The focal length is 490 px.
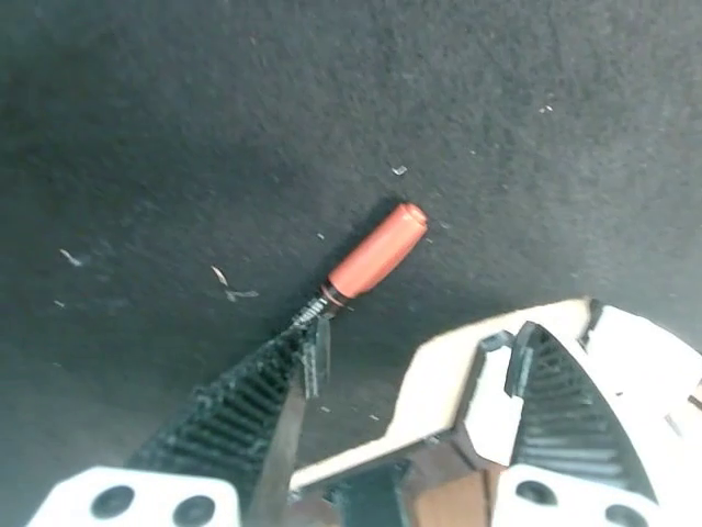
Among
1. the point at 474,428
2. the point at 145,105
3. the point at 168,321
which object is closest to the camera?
the point at 145,105

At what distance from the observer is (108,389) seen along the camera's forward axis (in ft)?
0.673

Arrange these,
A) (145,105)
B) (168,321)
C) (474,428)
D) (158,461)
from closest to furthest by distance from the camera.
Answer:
(158,461)
(145,105)
(168,321)
(474,428)

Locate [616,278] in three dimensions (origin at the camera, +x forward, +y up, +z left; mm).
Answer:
(211, -6, -108)

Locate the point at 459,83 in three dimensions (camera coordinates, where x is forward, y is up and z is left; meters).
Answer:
(0.160, 0.058, -0.031)

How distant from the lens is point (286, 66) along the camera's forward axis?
15.1 centimetres

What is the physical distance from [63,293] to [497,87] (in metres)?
0.168

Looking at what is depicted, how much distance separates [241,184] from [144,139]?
32mm

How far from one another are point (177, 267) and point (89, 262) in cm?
2.9

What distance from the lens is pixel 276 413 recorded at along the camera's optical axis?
0.103 m

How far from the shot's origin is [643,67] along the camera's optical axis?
165mm

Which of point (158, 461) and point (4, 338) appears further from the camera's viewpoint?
point (4, 338)

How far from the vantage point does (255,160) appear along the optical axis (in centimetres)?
16.5

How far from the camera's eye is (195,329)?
19.6 centimetres

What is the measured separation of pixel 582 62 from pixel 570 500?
13.9cm

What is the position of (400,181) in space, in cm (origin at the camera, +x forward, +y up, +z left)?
(17.5, 2.9, -1.3)

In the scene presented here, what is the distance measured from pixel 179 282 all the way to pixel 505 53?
0.138 meters

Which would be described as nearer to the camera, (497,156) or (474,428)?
(497,156)

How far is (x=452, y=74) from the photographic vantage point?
0.519ft

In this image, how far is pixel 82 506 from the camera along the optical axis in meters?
0.071

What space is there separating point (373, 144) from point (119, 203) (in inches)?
3.44

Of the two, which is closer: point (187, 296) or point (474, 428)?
point (187, 296)

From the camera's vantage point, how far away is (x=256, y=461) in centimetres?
8.9
